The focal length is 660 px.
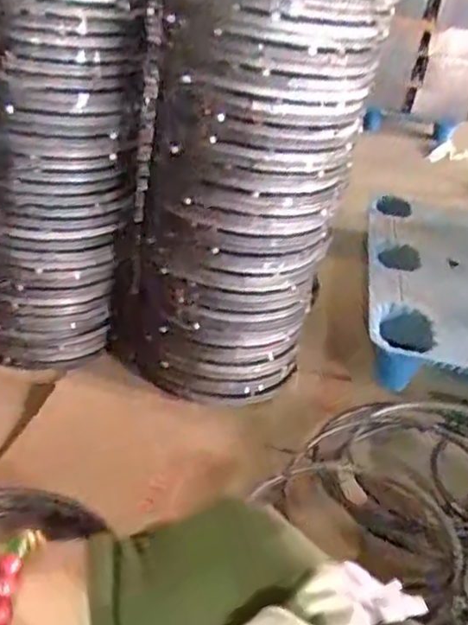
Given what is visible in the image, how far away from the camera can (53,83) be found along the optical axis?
132.3 centimetres

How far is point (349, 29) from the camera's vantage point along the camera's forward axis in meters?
1.21

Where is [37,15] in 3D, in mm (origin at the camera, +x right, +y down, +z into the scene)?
(-367, -549, 1261)

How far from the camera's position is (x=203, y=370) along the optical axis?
5.005ft

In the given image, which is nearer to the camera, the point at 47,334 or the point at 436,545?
the point at 436,545

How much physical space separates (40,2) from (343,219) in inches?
57.42

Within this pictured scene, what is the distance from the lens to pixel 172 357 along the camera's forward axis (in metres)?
1.52

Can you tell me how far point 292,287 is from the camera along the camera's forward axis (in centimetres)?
143.9

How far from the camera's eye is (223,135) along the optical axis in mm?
1238

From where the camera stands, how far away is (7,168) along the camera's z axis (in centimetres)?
144.8

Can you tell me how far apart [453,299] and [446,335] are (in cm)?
23.6

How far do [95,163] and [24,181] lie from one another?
0.521ft

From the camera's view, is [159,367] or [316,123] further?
[159,367]

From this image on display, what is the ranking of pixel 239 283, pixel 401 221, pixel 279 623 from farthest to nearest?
pixel 401 221 → pixel 239 283 → pixel 279 623

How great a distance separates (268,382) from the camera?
1553 millimetres

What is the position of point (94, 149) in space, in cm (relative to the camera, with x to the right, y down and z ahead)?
(-29.2, -33.7, 139.6)

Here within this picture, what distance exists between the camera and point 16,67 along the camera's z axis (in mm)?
1280

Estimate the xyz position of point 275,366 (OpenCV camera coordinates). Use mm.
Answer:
(96, 126, 1536)

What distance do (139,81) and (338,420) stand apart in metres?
0.84

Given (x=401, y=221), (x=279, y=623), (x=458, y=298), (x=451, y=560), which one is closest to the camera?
(x=279, y=623)

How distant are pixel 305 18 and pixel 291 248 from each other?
1.404 ft

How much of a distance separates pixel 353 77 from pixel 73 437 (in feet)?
2.90

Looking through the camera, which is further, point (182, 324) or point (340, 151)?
point (182, 324)
